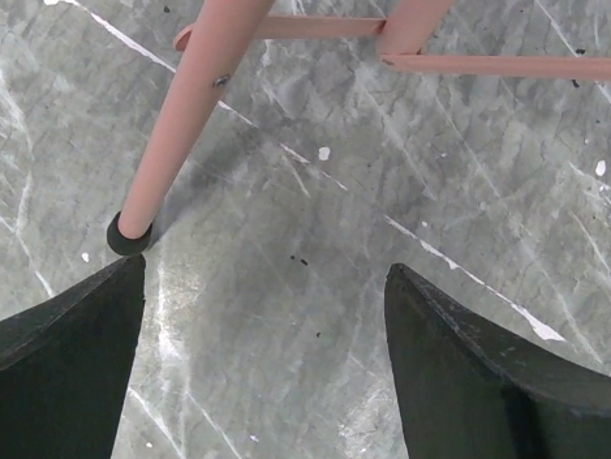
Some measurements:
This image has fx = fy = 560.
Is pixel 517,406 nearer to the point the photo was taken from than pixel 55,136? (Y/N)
Y
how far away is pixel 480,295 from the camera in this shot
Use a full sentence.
The distance from the camera to pixel 480,295 comes out to 28.4 centimetres.
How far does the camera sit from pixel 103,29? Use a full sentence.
Along the camera's viewing axis, pixel 103,29 is 27.8 centimetres out.
